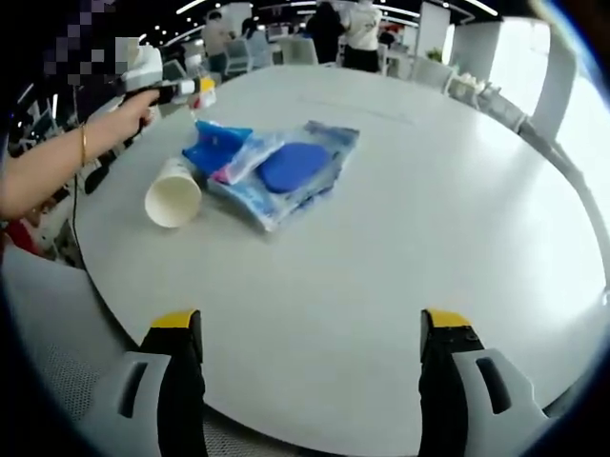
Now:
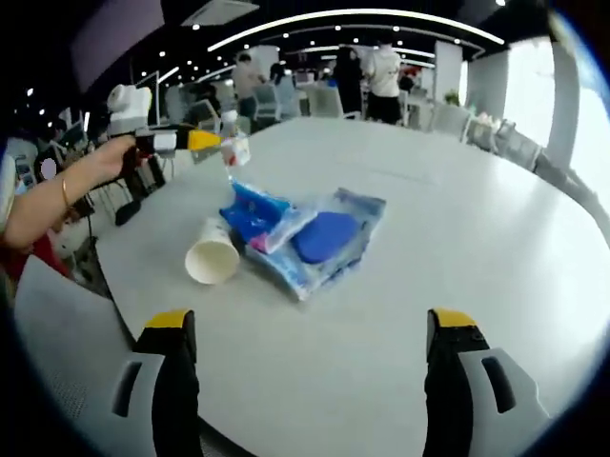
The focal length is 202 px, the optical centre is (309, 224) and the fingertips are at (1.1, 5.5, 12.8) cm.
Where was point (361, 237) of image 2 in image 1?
[333, 166]
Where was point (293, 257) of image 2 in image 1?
[258, 187]
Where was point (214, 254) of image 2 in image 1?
[175, 192]
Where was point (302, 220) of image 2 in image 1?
[267, 149]
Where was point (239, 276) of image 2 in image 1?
[203, 214]
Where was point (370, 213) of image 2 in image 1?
[342, 144]
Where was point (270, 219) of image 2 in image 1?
[232, 150]
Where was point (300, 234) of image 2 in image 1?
[266, 164]
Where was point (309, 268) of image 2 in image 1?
[276, 197]
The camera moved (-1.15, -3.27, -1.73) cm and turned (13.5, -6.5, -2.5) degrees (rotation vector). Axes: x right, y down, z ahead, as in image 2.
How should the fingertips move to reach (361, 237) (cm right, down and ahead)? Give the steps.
Match in image 1: (333, 166)
Lens distortion: too large to triangulate
Estimated depth ≈ 28.8 cm
Right of the camera ≈ 7.7 cm
Down from the camera ≈ 1.9 cm
Offset = (right, down, depth) - fingertips = (7.7, 1.9, 28.8) - (1.1, 5.5, 12.8) = (6.6, -3.6, 16.0) cm
If I closed now, would that point be between the fingertips? no
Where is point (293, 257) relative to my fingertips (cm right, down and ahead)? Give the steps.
Match in image 1: (258, 187)
Lens distortion: too large to triangulate
Estimated depth ≈ 26.3 cm
Right of the camera = (x - centre x) × depth / focal length = (293 - 309) × 26.3 / 202 = -2.1 cm
Down from the camera = (y - centre y) × depth / focal length = (257 - 224) × 26.3 / 202 = 4.3 cm
Offset = (right, down, depth) - fingertips = (-2.1, 4.3, 26.3) - (1.1, 5.5, 12.8) = (-3.2, -1.2, 13.5) cm
If I closed now, would that point be between the fingertips? no
